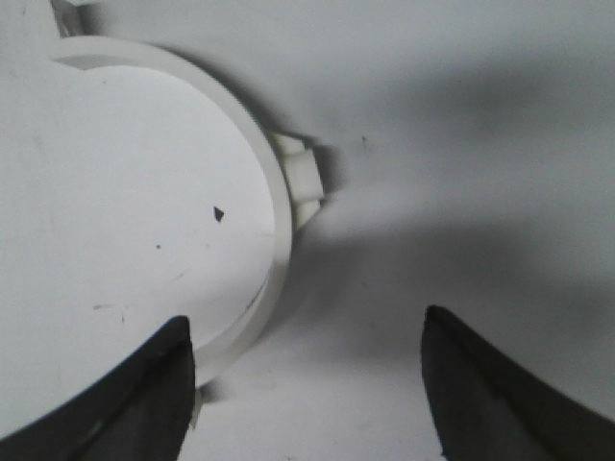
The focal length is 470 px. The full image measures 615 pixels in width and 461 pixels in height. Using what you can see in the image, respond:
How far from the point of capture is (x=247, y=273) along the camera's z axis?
0.185m

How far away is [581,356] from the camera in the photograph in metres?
0.192

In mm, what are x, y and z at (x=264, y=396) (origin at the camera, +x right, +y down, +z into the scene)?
(-16, 71, 192)

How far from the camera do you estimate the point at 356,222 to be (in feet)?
0.598

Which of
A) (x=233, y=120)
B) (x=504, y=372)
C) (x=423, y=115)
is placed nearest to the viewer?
(x=504, y=372)

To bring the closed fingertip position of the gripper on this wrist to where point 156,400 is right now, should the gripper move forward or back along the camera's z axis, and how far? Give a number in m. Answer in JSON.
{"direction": "back", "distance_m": 0.028}

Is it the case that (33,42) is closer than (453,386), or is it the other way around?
(453,386)

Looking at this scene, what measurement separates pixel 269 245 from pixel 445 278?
70mm

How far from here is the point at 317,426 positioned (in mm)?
194

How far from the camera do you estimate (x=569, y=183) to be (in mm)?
182

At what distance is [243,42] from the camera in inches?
6.78

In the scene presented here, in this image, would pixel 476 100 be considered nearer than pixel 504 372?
No

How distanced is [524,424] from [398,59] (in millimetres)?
138

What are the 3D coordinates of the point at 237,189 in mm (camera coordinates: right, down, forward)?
(-25, -11, 180)

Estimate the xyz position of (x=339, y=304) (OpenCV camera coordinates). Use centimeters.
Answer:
(1.4, 3.4, 18.7)

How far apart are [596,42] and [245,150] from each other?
0.442 ft

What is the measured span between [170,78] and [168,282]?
77 mm

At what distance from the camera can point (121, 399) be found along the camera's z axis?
7.8cm

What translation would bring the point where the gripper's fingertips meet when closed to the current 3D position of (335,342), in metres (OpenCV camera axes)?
(0.010, 0.017, 0.073)

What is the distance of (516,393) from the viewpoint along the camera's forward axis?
7.6 cm

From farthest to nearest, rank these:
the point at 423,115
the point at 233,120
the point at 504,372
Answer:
1. the point at 423,115
2. the point at 233,120
3. the point at 504,372

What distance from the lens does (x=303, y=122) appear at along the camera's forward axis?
0.578 ft

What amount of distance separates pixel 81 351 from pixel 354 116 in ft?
0.460

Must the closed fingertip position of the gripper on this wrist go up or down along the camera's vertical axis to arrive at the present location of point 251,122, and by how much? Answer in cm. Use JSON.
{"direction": "up", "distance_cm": 6.4}

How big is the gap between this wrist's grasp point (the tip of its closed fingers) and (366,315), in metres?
0.075

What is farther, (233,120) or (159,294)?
(159,294)

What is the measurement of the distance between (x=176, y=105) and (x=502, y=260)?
13.8 centimetres
